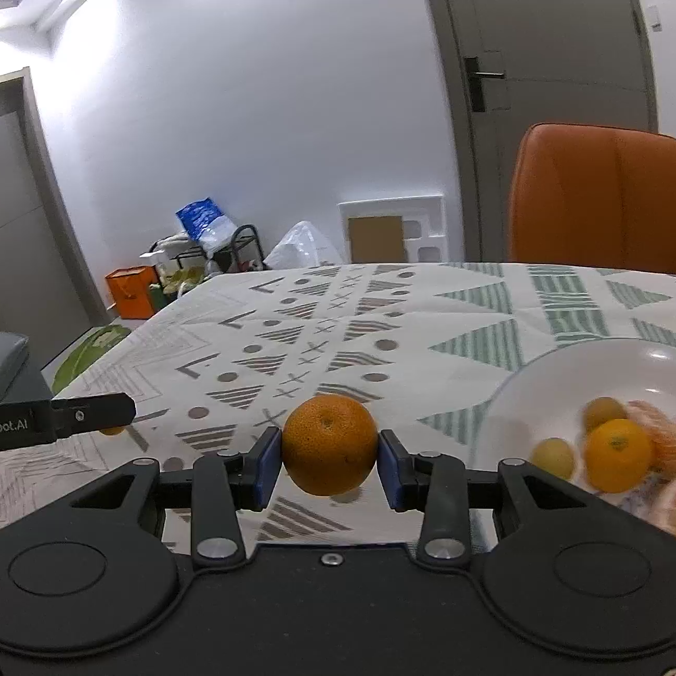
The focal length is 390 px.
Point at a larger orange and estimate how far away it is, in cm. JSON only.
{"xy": [330, 437], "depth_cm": 12.0}
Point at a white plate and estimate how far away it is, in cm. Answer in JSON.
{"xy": [542, 400], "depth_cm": 19.6}
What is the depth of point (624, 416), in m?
0.167
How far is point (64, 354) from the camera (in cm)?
223.3
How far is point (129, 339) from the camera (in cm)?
43.7
